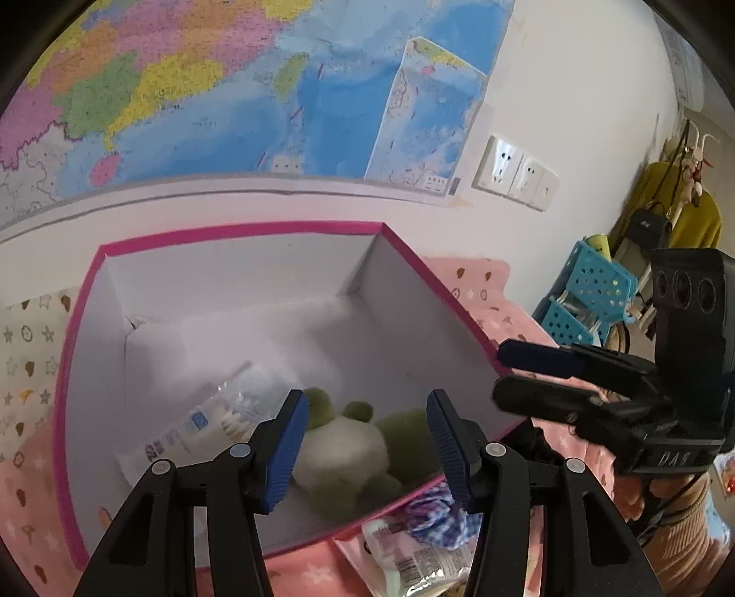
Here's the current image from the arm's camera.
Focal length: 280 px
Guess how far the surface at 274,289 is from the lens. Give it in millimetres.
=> 269
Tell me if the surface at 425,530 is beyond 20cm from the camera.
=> No
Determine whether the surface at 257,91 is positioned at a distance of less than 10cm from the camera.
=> No
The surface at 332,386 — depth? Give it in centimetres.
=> 23.5
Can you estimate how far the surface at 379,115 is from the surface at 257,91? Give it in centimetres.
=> 11.6
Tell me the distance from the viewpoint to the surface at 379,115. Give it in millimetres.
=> 218
